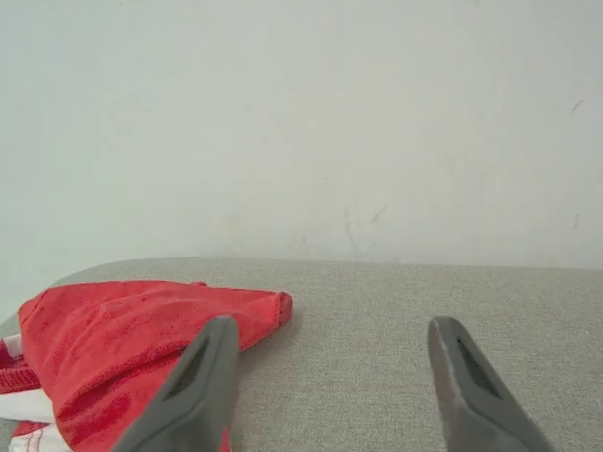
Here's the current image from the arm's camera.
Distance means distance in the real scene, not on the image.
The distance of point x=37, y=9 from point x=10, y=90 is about 10.7 cm.
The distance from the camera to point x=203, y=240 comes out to 66.7 cm.
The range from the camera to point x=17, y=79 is 61.2 cm.
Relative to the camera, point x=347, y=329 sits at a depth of 36.0 cm.
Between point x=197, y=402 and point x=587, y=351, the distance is 31.8 cm.
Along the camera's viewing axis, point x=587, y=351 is 31.2 cm out.
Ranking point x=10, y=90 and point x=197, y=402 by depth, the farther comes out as point x=10, y=90.
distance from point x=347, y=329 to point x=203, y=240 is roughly 35.1 cm
